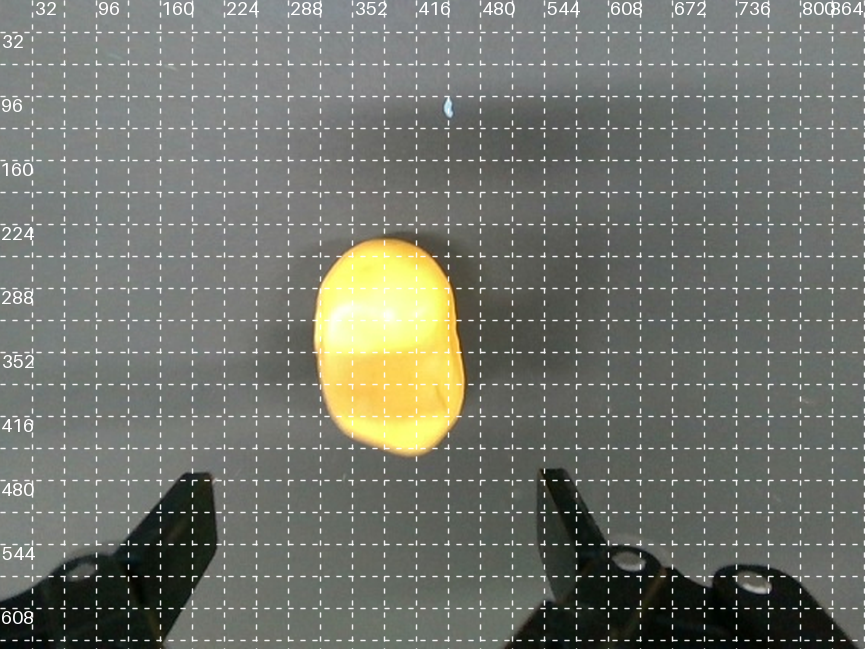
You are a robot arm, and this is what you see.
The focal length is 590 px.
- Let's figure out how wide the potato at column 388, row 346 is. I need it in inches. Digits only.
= 2.1
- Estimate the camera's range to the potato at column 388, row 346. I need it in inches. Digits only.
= 8.0
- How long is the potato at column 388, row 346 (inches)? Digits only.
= 3.2
